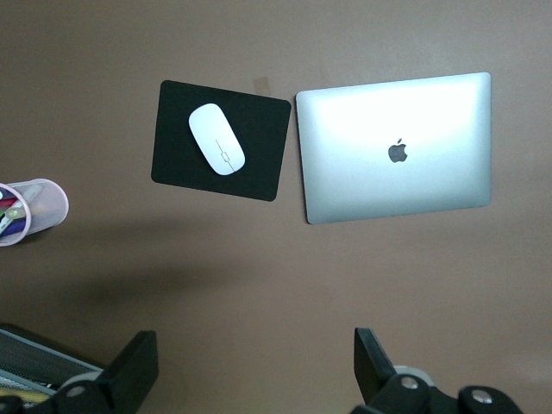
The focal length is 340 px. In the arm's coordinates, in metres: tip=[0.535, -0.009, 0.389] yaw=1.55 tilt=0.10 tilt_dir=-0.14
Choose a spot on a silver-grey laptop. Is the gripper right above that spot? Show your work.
Silver-grey laptop: at (393, 148)
Where the gripper would land: (275, 203)
Gap right in the picture ≈ 0.189 m
Gap up in the picture ≈ 0.085 m
Picture right, in the arm's axes = (cos(yaw), sin(yaw)) = (cos(1.55), sin(1.55)) = (0.021, 1.000)
Picture up, in the arm's axes = (-sin(yaw), cos(yaw)) = (-1.000, 0.021)
Move = gap right × picture right + gap up × picture up = 0.189 × (0.021, 1.000) + 0.085 × (-1.000, 0.021) = (-0.081, 0.191) m
Target = tip + move = (0.535, -0.009) + (-0.081, 0.191) = (0.454, 0.182) m
Length of the move = √((-0.081)² + 0.191²) = 0.207 m
Lined up (within 0.02 m)? 0.207 ≥ 0.02, so no
